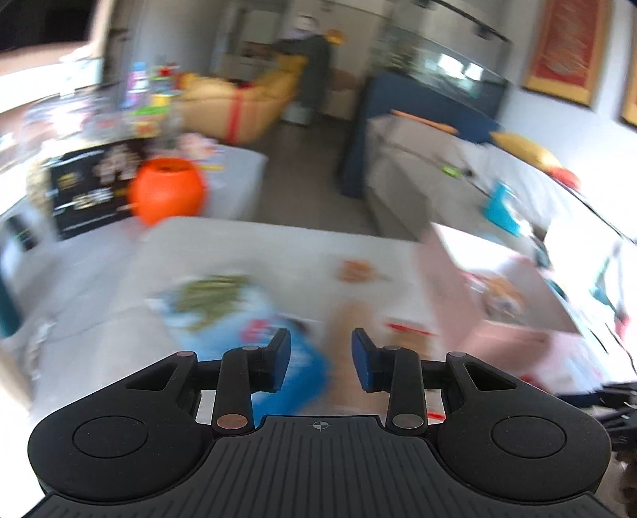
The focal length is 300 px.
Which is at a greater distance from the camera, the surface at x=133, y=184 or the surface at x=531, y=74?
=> The surface at x=531, y=74
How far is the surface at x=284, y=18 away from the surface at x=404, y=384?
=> Approx. 5.879 m
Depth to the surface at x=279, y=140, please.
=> Approx. 2.855 m
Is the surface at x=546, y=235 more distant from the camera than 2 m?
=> No
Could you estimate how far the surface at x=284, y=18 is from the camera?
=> Approx. 3.939 m
